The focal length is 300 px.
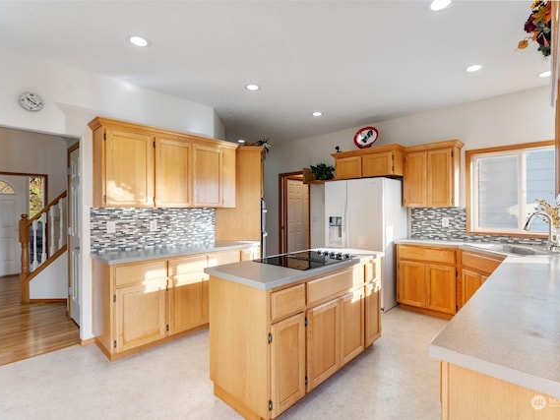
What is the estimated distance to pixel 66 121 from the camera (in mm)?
2915

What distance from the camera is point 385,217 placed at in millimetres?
3750

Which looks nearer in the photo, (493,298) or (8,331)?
(493,298)

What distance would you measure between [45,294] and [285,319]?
417 centimetres

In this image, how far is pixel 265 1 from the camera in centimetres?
195

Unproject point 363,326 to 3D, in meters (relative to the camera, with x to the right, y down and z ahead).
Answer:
(0.73, 1.01, 2.58)

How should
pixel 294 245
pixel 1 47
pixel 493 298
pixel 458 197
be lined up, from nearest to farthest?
pixel 493 298
pixel 1 47
pixel 458 197
pixel 294 245

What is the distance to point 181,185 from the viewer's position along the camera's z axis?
134 inches

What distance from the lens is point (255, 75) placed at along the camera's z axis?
3.00m

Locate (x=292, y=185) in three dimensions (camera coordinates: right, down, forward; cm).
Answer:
(28, -52, 630)

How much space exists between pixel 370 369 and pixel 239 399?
1.14 m

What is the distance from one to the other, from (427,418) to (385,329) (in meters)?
1.42

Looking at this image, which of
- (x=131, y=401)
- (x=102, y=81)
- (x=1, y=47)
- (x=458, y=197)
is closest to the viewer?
(x=131, y=401)

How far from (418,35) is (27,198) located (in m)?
7.39

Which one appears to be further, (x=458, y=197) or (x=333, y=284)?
(x=458, y=197)

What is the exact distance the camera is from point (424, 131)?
4117 millimetres

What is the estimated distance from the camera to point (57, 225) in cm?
488

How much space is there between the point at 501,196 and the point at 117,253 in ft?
14.6

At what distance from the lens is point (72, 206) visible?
351cm

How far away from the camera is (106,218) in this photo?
3.16 m

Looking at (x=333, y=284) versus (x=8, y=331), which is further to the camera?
(x=8, y=331)

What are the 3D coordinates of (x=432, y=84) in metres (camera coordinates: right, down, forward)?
(1.65, -1.36, 3.18)

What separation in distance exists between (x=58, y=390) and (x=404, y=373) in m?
2.62
